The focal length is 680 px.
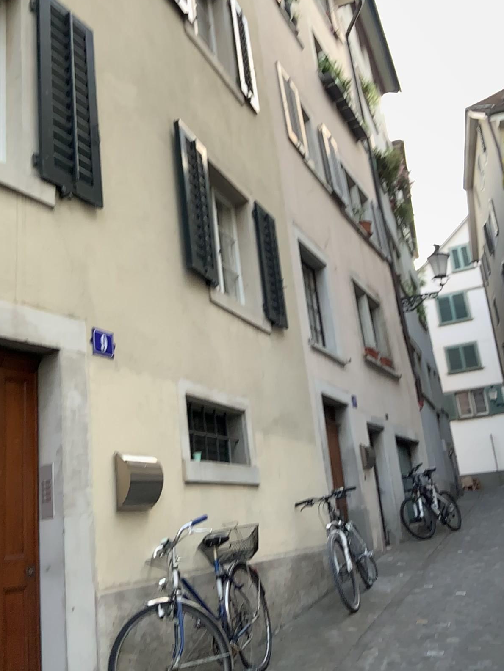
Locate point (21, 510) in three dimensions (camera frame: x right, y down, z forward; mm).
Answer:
(-1205, 916, 3535)

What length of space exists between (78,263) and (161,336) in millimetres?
965

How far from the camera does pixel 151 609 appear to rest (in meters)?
3.72

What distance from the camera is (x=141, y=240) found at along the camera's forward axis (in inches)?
191

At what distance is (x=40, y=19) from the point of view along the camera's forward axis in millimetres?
4260

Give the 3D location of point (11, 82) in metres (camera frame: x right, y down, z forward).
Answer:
(-1.46, -1.54, 4.10)

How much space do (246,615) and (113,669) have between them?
1252 millimetres

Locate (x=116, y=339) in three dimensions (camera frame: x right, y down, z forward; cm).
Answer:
(-86, 3, 431)

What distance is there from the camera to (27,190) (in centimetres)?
379

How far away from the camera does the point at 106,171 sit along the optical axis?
454cm

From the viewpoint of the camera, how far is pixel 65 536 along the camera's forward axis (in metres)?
3.54

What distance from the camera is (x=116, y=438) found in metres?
4.06

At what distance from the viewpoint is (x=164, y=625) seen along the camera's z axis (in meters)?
3.88

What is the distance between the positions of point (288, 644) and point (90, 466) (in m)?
2.26

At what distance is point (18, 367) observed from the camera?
147 inches
